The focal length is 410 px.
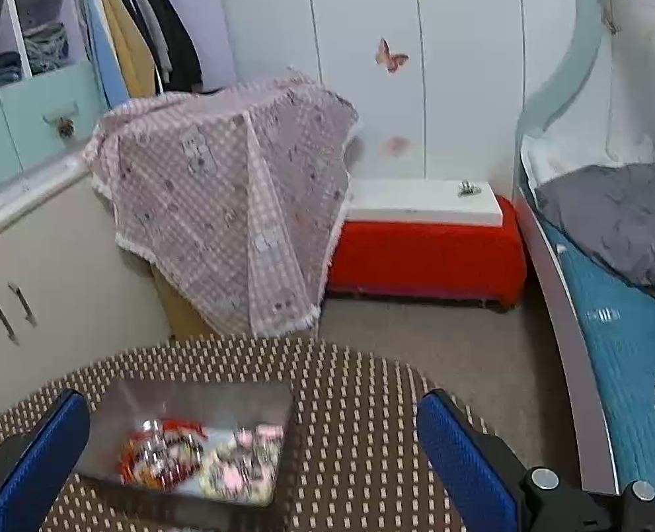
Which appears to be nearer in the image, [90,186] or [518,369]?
[90,186]

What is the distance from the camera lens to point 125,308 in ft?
3.640

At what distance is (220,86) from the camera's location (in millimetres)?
1448

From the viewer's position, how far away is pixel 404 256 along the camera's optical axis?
1.397m

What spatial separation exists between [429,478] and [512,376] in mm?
1082

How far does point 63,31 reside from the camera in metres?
0.899

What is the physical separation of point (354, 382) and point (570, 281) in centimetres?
84.0

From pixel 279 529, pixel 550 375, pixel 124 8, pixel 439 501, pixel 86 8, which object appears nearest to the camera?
pixel 279 529

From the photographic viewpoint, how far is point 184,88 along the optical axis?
1314 millimetres

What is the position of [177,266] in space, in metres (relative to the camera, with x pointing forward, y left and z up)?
(1.107, 0.424, 0.002)

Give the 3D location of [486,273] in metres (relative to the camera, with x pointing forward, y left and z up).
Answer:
(1.365, -0.561, -0.021)

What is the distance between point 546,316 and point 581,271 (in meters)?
0.535

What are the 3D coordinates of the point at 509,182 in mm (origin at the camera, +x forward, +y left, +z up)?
(1515, -744, 335)

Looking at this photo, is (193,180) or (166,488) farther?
(193,180)

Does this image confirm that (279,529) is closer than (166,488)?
Yes

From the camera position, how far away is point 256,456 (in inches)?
11.17

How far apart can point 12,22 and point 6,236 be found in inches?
23.34

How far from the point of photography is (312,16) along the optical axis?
52.15 inches

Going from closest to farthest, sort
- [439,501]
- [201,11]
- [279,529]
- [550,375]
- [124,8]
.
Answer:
1. [279,529]
2. [439,501]
3. [124,8]
4. [550,375]
5. [201,11]

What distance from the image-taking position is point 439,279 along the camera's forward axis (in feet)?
4.657

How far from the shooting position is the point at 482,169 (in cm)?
152.0

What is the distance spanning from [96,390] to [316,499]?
250 millimetres

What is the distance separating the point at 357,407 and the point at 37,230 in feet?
2.787
